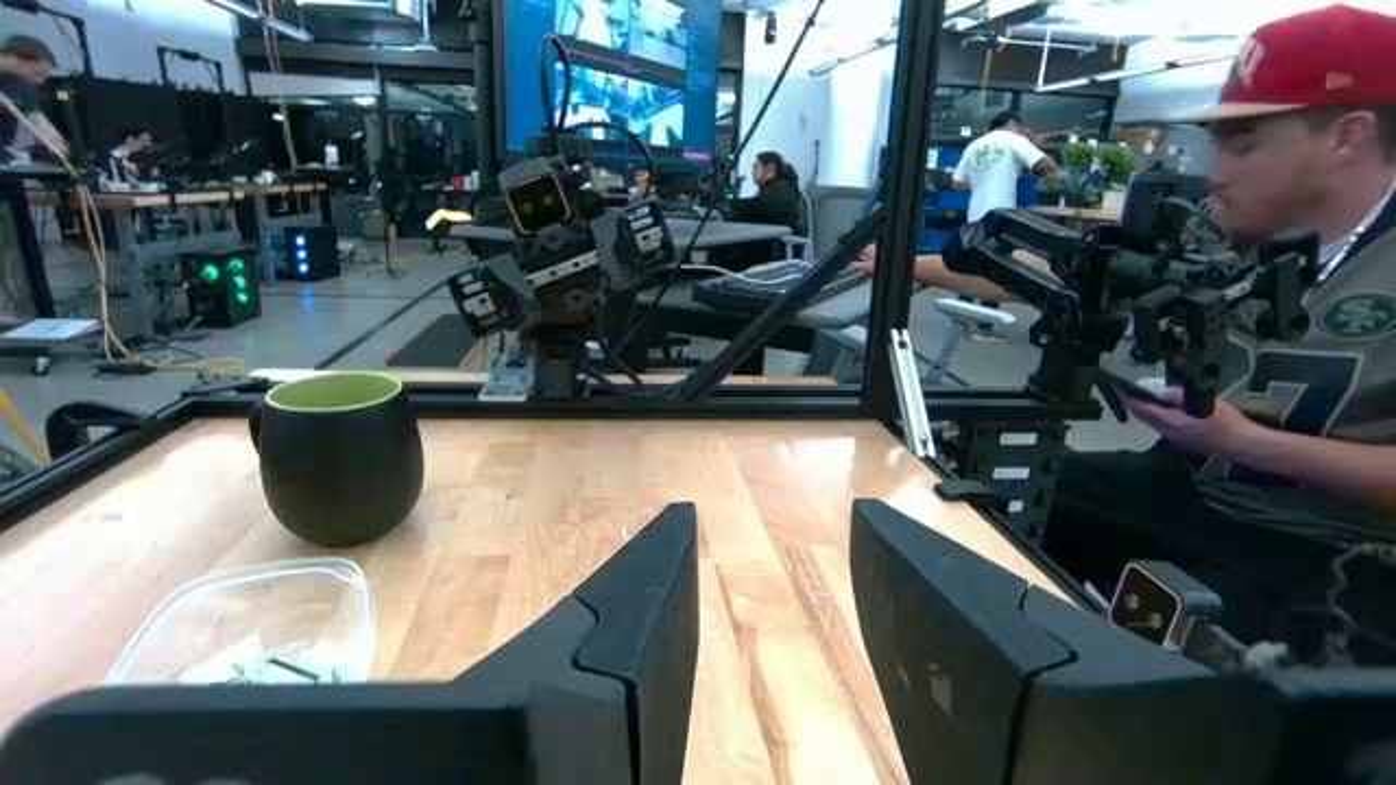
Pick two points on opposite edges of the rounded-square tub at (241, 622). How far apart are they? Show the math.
True size ~ 12.5 cm
Edge pixels: (147, 620), (376, 620)
Apparent size = 376 - 147 = 229 px
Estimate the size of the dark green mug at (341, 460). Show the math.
True size ~ 12.1 cm
Edge pixels: (324, 374), (358, 543)
Apparent size = sqrt((358 - 324)**2 + (543 - 374)**2) = 172 px
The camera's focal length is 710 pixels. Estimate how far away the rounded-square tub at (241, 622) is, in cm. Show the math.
Depth = focal length * true size / apparent size = 710 * 12.5 / 229 = 38.8 cm
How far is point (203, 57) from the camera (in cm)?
426.2
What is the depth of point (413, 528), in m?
0.516
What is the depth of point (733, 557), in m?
0.500
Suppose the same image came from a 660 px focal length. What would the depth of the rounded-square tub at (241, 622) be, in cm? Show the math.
Depth = focal length * true size / apparent size = 660 * 12.5 / 229 = 36.0 cm
